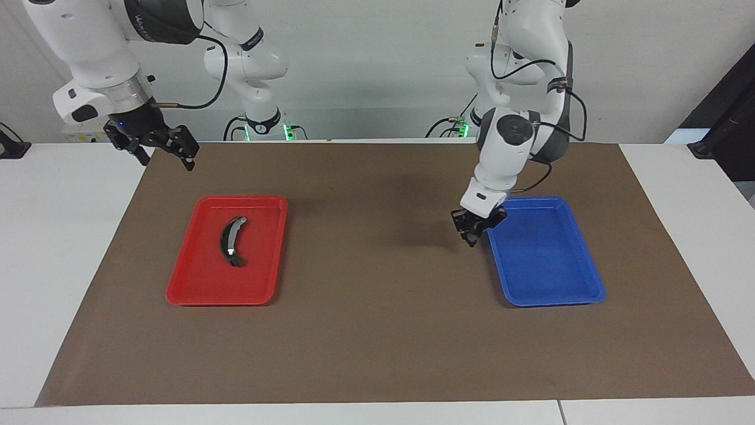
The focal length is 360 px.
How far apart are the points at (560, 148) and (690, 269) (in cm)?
62.6
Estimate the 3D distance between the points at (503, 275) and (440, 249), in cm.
17.6
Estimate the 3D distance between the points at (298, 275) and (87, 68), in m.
0.615
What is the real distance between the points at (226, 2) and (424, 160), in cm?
71.5
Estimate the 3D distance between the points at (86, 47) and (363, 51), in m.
1.309
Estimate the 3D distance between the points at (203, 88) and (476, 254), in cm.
152.6
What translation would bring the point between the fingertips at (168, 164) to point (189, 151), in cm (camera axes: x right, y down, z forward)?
7.3, -1.7, -6.0
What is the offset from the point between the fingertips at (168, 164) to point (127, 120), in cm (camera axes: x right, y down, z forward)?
2.0, -5.2, -14.6
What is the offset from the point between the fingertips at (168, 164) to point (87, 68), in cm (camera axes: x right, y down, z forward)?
2.0, -10.2, -22.6
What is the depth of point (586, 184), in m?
1.162
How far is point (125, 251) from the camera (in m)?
0.986
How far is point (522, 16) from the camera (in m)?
0.733
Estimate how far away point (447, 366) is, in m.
0.832
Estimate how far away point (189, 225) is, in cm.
101.4
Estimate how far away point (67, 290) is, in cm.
91.7
